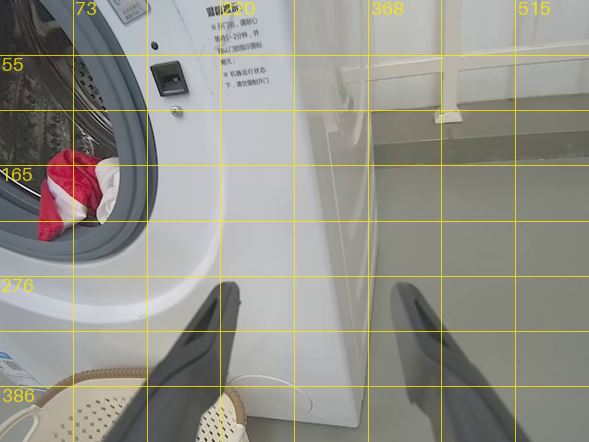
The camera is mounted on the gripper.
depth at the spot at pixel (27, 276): 46.5 cm
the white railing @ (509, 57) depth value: 107.3 cm
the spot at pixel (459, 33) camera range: 104.1 cm
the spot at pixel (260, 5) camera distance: 23.0 cm
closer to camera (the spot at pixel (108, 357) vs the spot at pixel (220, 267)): The spot at pixel (220, 267)
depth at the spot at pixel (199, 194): 33.7 cm
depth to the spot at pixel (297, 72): 25.0 cm
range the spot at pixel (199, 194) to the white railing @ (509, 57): 108.3 cm
